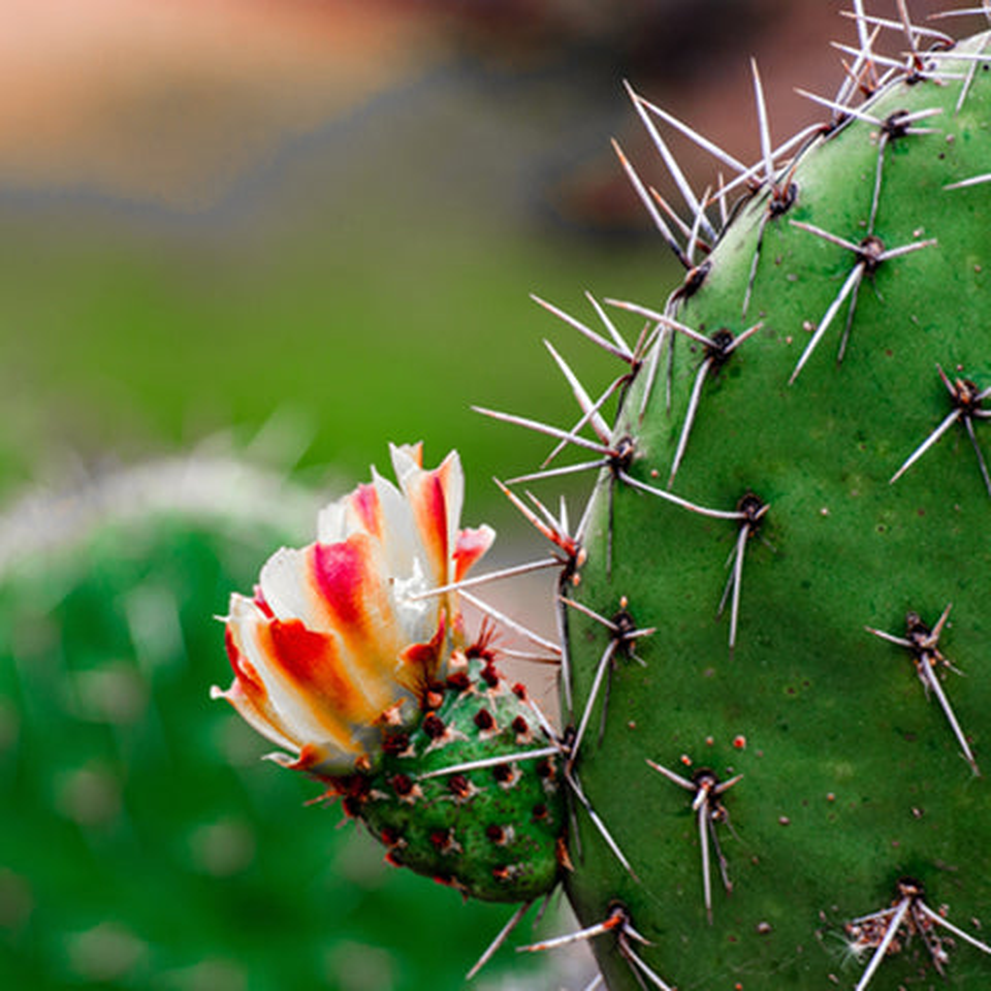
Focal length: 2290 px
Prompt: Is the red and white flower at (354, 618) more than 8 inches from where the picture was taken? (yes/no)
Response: yes

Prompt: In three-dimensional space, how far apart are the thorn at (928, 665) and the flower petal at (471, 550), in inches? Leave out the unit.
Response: 2.8

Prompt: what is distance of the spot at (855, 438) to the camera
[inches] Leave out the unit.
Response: 12.1

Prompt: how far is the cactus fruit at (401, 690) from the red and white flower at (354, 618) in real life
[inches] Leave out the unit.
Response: 0.6

